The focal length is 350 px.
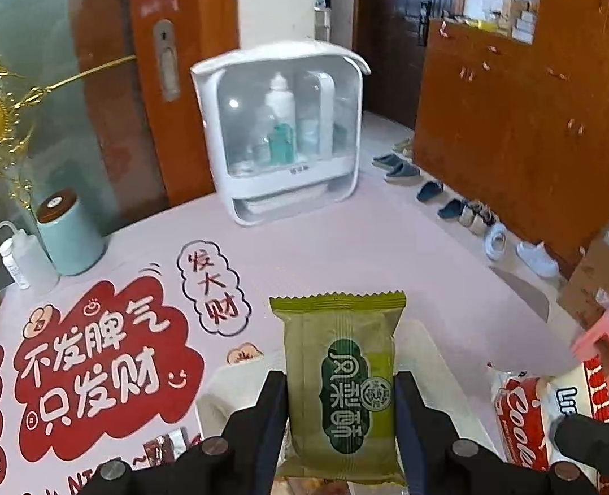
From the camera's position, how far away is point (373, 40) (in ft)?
9.199

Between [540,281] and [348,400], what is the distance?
1813 mm

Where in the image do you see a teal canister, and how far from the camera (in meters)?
(66, 233), 0.506 meters

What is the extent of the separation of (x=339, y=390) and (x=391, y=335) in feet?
0.087

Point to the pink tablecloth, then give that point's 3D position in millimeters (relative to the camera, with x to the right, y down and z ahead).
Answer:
[325,262], at (33, 24, 551)

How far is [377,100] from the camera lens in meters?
3.090

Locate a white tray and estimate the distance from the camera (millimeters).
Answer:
(425, 361), 344 millimeters

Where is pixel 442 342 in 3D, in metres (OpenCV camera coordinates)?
(0.185, 0.124, 0.427)

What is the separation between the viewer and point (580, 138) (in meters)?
1.179

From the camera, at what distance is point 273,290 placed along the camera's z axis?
1.673 feet

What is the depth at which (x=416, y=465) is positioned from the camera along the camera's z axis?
0.070 meters

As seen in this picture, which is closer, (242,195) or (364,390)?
(364,390)

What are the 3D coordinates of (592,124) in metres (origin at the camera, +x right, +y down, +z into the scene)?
(1.259, -0.619, 1.097)

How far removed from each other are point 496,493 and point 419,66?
3.014 meters

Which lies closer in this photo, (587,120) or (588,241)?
(587,120)

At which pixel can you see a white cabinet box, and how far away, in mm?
(280, 132), 563 mm

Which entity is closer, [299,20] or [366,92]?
[299,20]

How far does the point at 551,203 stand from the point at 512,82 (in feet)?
2.166

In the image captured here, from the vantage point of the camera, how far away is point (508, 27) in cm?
133.7

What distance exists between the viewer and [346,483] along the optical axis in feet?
0.848

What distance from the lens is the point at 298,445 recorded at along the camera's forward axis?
0.100 metres

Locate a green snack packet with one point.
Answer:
(340, 375)
